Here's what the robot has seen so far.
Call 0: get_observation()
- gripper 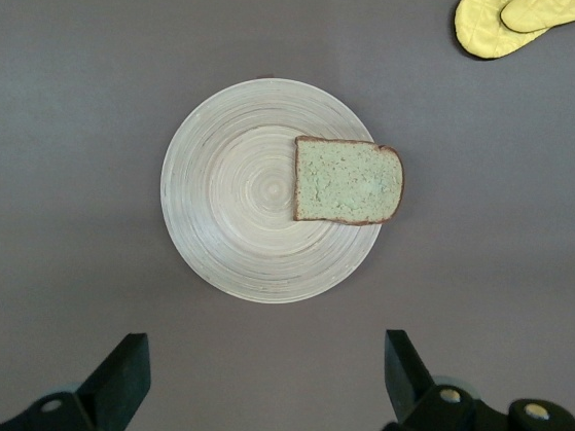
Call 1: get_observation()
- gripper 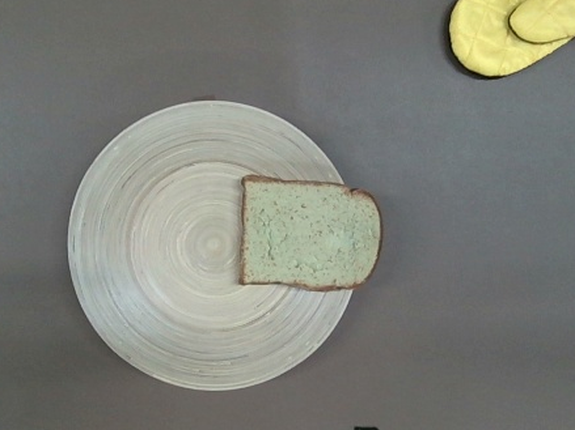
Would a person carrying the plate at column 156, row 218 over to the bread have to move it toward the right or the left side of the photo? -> right
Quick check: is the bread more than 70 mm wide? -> Yes
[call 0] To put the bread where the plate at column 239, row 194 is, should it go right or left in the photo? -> left
